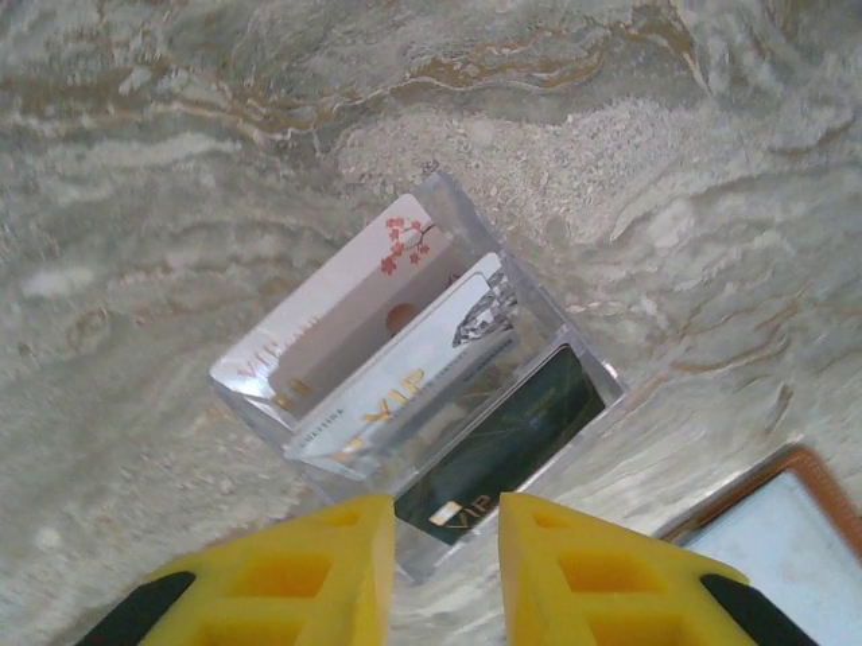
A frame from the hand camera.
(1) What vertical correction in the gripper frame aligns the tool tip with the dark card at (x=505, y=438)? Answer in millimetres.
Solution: Go 49 millimetres down.
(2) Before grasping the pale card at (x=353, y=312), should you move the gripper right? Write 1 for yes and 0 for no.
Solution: 0
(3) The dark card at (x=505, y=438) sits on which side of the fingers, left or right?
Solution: The dark card at (x=505, y=438)? right.
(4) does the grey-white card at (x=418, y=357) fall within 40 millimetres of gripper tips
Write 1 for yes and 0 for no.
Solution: 0
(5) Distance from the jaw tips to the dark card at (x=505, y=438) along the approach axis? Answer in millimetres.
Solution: The dark card at (x=505, y=438) is 87 millimetres ahead.
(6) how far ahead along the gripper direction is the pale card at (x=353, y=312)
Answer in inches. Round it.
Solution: 4 inches forward.
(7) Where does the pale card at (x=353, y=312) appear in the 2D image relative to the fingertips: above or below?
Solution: In the 2D image, the pale card at (x=353, y=312) is above the fingertips.
